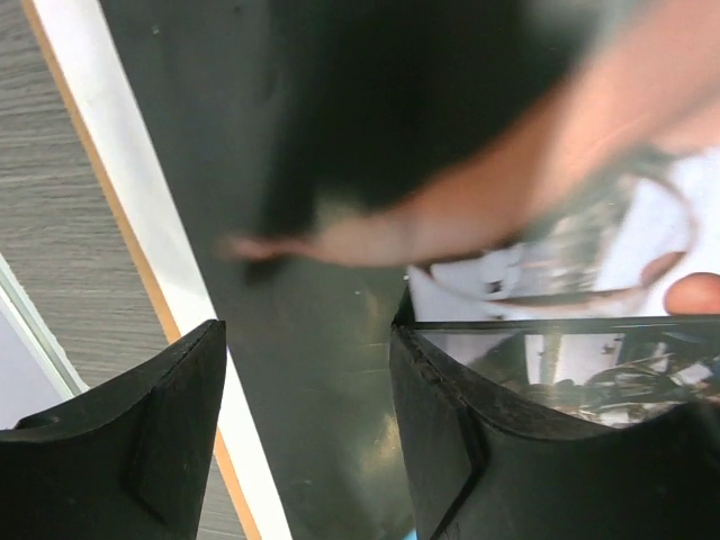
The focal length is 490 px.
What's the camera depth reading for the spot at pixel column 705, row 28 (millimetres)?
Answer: About 94 mm.
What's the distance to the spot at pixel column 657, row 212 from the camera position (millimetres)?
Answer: About 115 mm.
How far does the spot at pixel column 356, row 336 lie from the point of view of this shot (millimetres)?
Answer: About 154 mm.
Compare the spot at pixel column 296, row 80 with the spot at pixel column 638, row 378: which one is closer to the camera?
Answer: The spot at pixel column 296, row 80.
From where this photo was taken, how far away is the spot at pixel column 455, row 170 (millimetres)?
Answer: About 117 mm.
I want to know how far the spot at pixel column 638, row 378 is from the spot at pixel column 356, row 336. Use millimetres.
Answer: About 81 mm.
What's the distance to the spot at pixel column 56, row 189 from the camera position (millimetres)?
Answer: About 146 mm.
